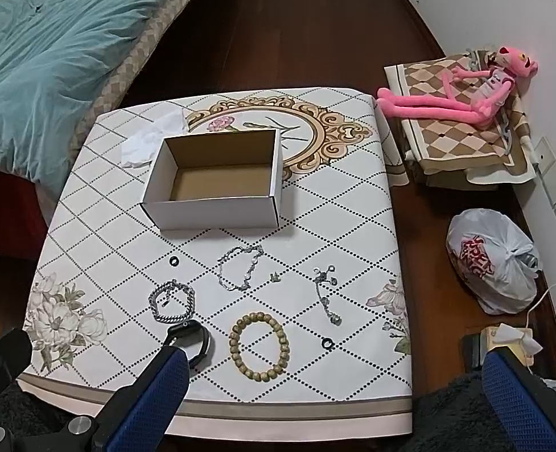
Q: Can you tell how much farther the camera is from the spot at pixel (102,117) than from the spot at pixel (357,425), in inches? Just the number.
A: 13.5
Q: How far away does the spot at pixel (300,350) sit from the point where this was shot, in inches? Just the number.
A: 15.0
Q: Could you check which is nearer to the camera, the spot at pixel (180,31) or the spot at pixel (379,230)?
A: spot at pixel (379,230)
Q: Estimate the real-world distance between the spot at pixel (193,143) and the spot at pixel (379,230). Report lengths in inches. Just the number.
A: 11.6
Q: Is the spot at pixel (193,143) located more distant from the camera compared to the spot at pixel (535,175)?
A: no
